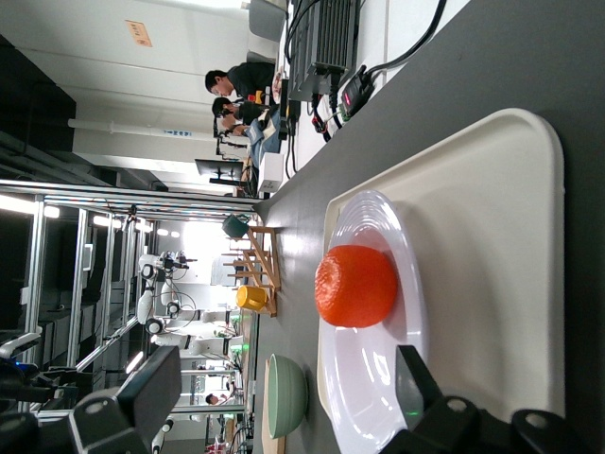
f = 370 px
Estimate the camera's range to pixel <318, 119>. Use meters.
Depth: 0.591 meters.
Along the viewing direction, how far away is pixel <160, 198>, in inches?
It's 57.8 inches away.
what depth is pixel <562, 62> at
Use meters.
It's roughly 0.164 meters from the lens.
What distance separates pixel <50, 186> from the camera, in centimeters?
Depth: 137.8 centimeters.
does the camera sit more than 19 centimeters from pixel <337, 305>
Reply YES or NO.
YES
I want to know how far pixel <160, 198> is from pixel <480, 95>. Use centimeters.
~142.8 centimeters
